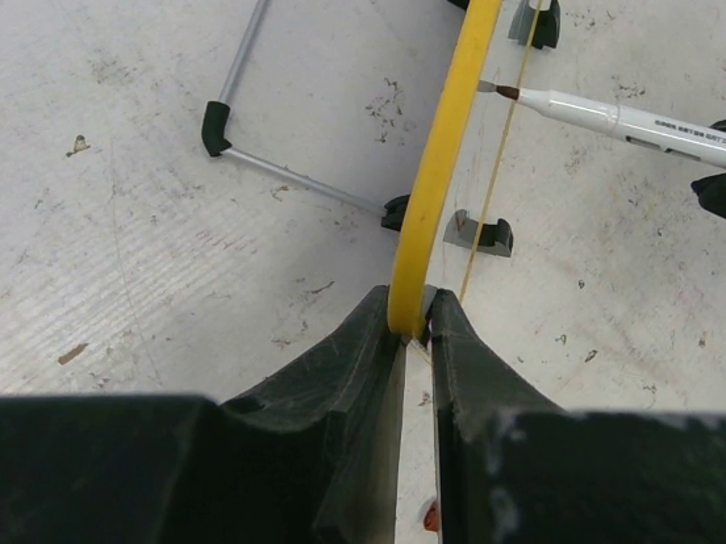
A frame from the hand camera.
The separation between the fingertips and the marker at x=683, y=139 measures nine centimetres.
